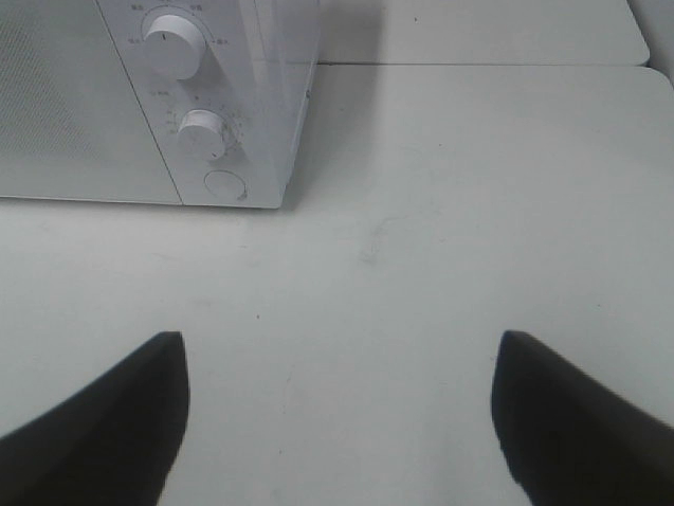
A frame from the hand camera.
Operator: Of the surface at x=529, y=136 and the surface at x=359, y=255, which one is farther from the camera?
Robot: surface at x=529, y=136
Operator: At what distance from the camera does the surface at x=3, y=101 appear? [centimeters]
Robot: 41
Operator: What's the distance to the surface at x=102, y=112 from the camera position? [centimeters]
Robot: 41
